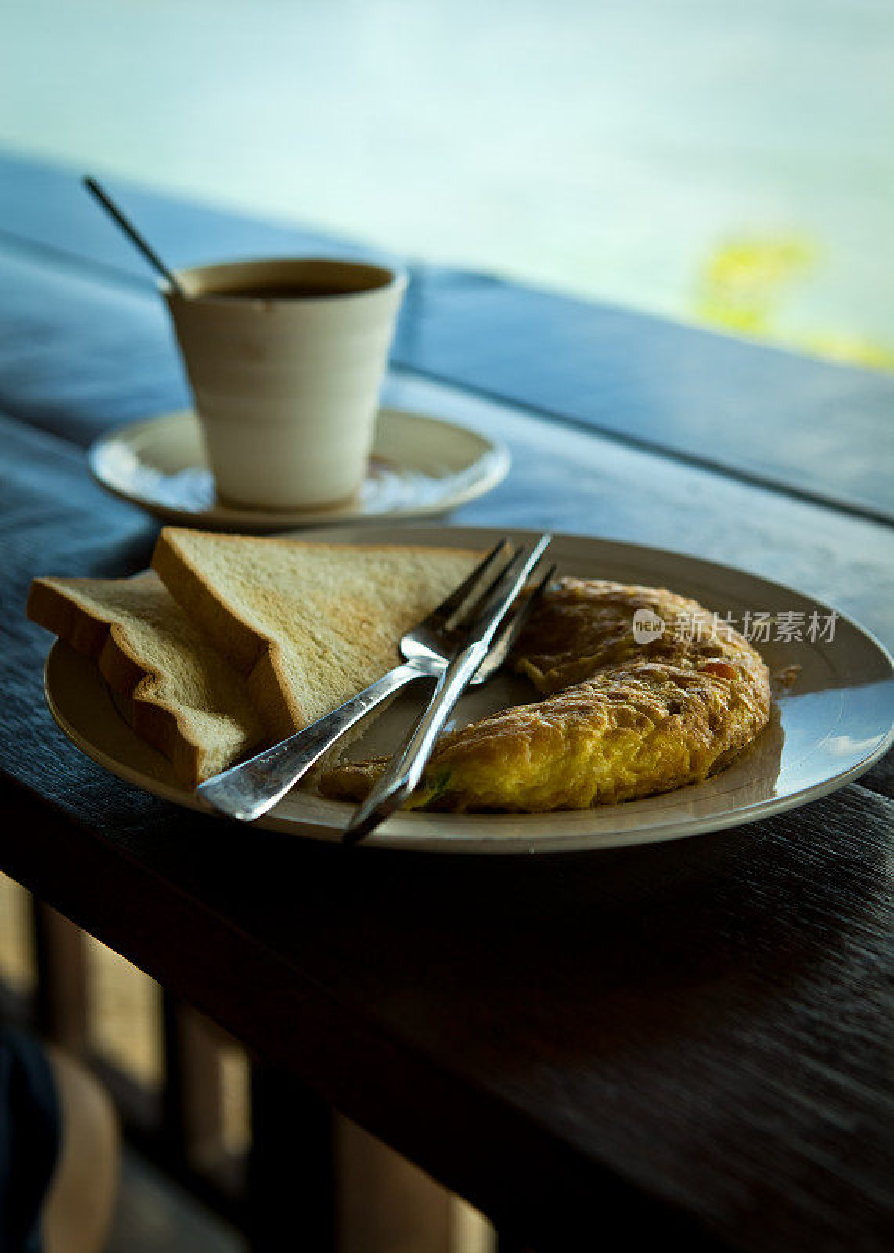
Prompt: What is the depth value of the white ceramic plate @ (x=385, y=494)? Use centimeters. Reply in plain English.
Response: The camera sees the white ceramic plate @ (x=385, y=494) at a depth of 79.7 centimeters.

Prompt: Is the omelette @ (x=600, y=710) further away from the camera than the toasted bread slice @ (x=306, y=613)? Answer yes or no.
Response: no

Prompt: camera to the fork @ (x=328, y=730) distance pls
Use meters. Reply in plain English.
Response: From the viewpoint of this photo, the fork @ (x=328, y=730) is 0.519 meters away.

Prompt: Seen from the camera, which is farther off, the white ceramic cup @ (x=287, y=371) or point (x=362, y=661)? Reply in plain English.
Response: From the camera's viewpoint, the farther of the white ceramic cup @ (x=287, y=371) and point (x=362, y=661) is the white ceramic cup @ (x=287, y=371).

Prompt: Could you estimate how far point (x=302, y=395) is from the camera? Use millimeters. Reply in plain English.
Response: Point (x=302, y=395) sits 761 millimeters from the camera.

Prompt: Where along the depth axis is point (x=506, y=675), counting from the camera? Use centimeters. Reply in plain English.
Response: The estimated depth of point (x=506, y=675) from the camera is 59.0 centimeters.

